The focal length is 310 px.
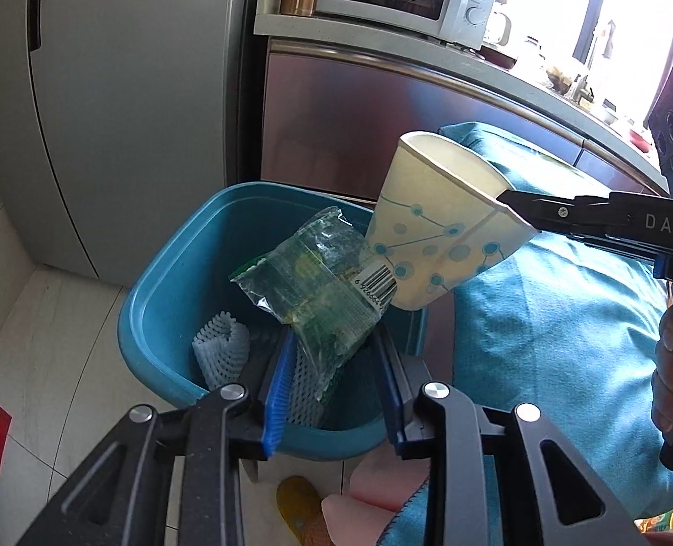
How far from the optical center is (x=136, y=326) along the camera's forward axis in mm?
163

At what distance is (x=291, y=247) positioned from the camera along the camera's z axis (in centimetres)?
13.3

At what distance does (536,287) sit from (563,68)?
1149 millimetres

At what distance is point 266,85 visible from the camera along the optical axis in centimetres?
49.5

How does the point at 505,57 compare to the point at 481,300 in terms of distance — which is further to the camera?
the point at 505,57

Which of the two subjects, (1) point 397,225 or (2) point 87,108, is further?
(2) point 87,108

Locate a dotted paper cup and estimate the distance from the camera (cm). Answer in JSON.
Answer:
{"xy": [435, 230], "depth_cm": 12.8}

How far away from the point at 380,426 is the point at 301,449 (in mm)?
42

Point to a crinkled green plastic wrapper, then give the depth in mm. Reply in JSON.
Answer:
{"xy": [323, 291], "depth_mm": 124}

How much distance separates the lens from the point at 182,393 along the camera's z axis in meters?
0.138

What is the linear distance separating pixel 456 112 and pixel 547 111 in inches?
8.43

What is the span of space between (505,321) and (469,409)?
9.5 cm

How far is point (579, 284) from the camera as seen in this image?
17.3 centimetres

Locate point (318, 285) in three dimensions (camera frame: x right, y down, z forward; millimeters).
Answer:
(-7, 5, 126)

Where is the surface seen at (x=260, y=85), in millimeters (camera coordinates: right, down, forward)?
(-151, -370, 525)

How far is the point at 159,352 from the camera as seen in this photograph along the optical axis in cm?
19.7

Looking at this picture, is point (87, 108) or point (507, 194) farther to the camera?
point (87, 108)

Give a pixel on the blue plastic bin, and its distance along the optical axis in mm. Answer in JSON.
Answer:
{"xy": [167, 271], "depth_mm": 202}

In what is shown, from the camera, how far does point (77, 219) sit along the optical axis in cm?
62.8

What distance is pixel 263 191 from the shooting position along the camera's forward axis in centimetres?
26.6
